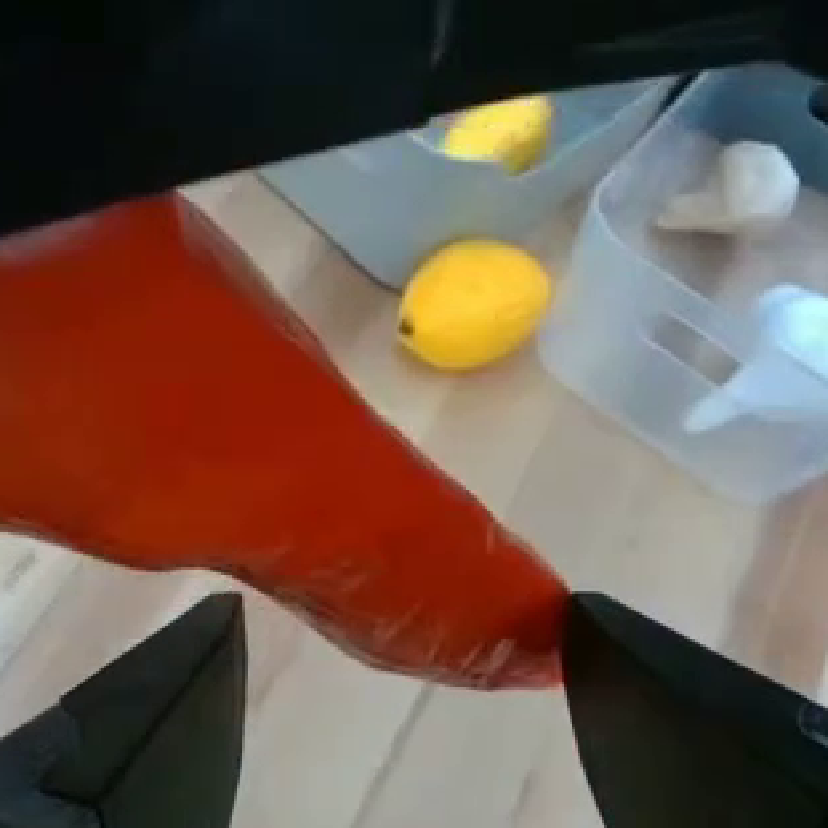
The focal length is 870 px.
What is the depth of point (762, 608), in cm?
33.6
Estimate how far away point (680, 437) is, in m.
0.354
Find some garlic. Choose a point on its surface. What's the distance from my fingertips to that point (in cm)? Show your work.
Where the fingertips would meet: pixel (405, 639), depth ≈ 11.0 cm
Garlic: pixel (746, 198), depth ≈ 39.7 cm
Ahead = object depth - fingertip depth = 39.7 - 11.0 = 28.7 cm
Right of the fingertips ≈ 18.5 cm
Down from the fingertips ≈ -15.4 cm
Distance = √(ahead² + right² + down²) = √(28.7² + 18.5² + (-15.4)²) = 37.5 cm
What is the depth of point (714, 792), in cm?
7.1
